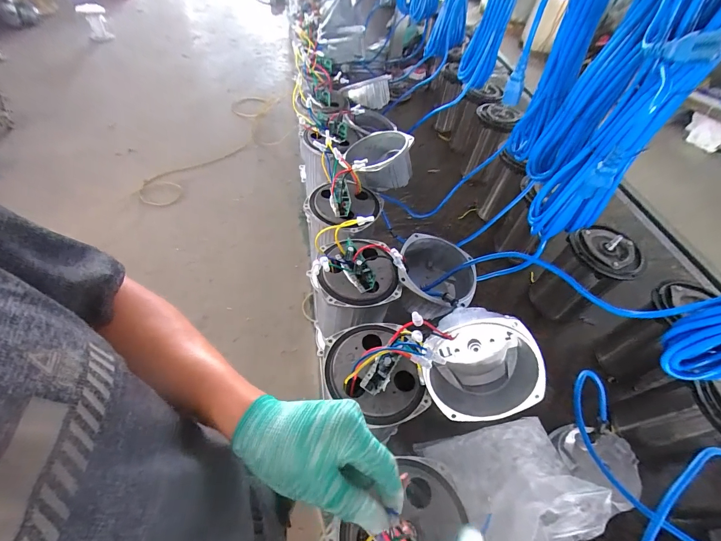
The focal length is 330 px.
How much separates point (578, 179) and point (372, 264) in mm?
318

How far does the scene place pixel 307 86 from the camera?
88.8cm

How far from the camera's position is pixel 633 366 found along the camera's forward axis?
25.82 inches

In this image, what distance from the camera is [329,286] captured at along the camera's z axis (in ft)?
1.62

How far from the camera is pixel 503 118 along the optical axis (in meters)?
0.98

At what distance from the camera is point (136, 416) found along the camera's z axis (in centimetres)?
21.9

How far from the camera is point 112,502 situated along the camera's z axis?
0.18 meters

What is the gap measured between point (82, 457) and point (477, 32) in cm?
90.5

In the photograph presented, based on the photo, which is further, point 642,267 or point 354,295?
point 642,267

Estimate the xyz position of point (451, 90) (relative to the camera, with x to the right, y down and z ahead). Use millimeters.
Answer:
(326, -649, 1189)

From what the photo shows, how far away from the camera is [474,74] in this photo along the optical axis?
2.507 feet

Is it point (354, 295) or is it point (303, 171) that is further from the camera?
point (303, 171)

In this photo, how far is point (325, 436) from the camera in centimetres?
26.0

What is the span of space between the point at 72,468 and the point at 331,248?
16.13 inches

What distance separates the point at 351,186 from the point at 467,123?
2.424ft

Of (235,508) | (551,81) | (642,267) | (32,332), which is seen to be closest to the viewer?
(32,332)

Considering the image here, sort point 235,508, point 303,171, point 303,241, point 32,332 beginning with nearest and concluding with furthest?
point 32,332
point 235,508
point 303,171
point 303,241

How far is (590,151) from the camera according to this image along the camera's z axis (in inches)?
17.35

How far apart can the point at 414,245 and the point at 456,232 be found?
0.42 meters

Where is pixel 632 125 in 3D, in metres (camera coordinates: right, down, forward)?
(0.321, -0.171, 0.390)

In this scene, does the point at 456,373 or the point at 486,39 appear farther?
the point at 486,39

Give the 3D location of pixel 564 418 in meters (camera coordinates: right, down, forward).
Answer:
(0.423, 0.306, 0.685)

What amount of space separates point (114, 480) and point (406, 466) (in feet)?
0.90
